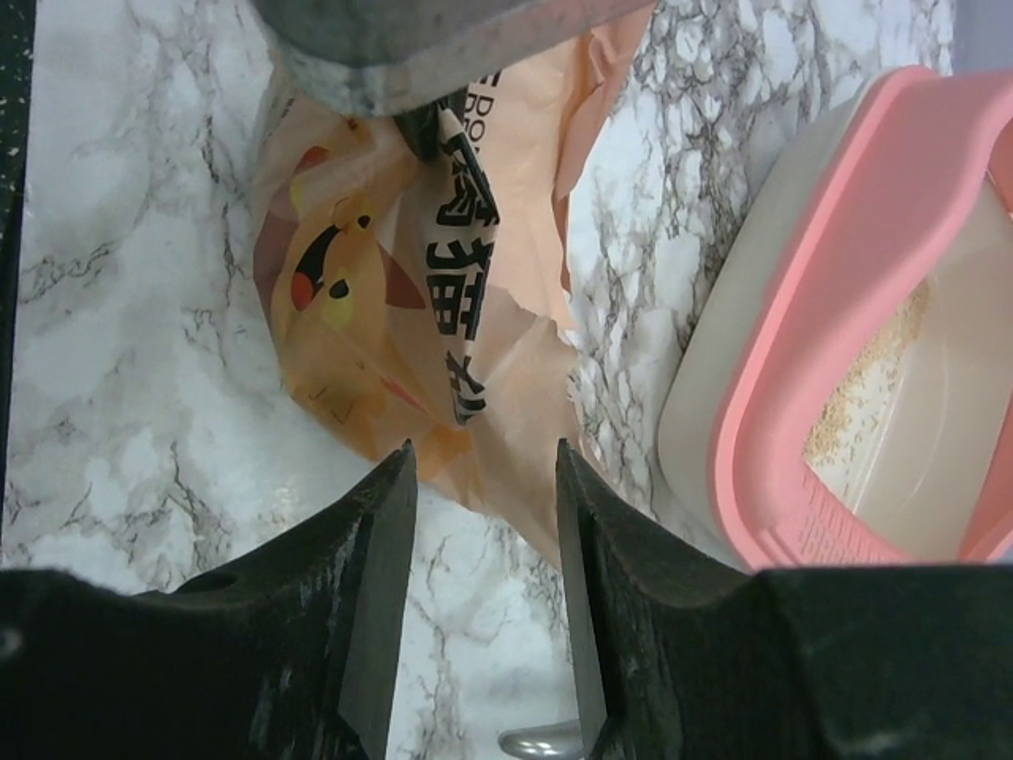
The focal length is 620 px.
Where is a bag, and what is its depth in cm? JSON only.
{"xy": [409, 276], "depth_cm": 19.1}
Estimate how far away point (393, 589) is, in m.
0.12
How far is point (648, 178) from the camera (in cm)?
41.3
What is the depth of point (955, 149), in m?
0.34
